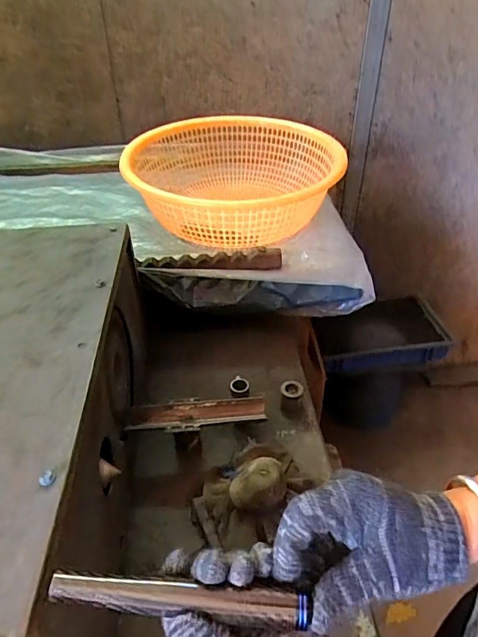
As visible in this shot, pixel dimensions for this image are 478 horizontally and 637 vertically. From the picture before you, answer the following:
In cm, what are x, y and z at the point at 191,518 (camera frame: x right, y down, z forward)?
(-5.7, 24.0, 53.7)

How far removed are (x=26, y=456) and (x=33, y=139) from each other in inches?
39.00

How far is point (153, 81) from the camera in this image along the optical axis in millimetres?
1039

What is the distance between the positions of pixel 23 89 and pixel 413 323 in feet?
4.237

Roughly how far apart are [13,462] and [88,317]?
18.8 cm

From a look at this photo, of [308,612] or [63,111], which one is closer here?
[308,612]

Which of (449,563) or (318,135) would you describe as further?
(318,135)

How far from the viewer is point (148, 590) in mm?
277

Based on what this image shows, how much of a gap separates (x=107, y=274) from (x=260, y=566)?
1.285 ft

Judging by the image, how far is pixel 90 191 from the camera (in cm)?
98.4

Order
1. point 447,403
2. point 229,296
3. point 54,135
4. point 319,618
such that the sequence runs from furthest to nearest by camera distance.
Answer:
point 447,403 > point 54,135 > point 229,296 > point 319,618

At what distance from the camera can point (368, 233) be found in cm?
134.1

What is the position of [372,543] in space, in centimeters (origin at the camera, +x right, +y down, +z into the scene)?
(8.4, 14.2, 28.4)

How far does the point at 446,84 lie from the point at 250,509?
109.6cm

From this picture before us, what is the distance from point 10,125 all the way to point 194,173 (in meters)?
0.469

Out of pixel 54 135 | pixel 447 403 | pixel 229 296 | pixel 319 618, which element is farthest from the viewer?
pixel 447 403

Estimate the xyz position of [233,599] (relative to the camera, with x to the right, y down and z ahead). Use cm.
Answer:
(-0.4, 17.2, 27.4)

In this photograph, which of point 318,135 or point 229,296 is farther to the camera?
point 318,135

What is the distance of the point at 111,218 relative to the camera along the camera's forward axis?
35.90 inches

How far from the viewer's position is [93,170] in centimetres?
110.8

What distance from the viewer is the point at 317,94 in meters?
1.067

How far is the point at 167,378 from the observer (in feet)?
2.416

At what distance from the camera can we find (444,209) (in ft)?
4.341
